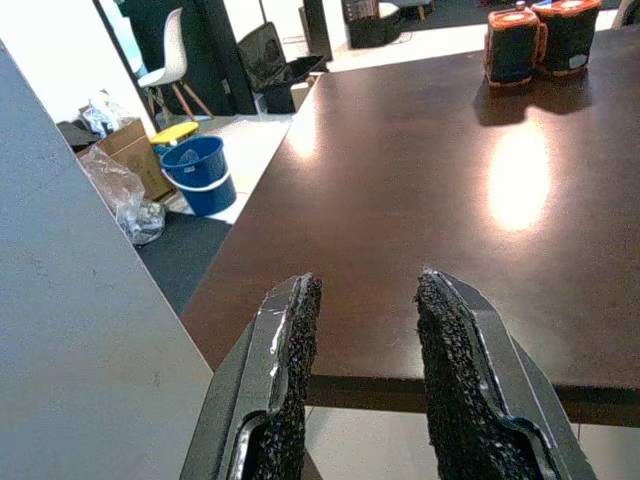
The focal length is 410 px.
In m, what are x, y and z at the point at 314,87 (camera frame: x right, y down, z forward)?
(-0.008, -0.267, 0.723)

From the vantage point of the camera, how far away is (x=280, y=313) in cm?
8.8

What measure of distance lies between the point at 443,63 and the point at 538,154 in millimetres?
334

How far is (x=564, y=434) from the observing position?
6.3 centimetres

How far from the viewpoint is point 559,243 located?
303mm

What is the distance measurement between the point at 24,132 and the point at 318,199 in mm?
293

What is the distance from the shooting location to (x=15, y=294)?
0.536 feet

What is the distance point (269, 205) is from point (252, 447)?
385 millimetres

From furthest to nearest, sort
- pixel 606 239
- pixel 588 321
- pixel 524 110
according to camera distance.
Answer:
pixel 524 110 → pixel 606 239 → pixel 588 321

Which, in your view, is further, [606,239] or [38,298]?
[606,239]

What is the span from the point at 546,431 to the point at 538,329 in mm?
214

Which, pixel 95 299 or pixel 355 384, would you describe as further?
pixel 355 384

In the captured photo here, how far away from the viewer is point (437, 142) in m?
0.469

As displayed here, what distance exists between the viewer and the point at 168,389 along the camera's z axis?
0.232 m

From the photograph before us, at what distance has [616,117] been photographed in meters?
0.426

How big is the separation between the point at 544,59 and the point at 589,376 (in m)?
0.467

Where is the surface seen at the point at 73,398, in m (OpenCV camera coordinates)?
(-0.112, 0.072, 0.189)

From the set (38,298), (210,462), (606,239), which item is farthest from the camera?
(606,239)

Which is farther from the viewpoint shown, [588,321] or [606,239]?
[606,239]

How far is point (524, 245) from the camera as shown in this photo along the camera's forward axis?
1.019 feet

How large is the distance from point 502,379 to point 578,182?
0.354m

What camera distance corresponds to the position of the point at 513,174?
1.266 ft

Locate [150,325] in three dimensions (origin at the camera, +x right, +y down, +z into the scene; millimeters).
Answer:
(-87, 44, 215)
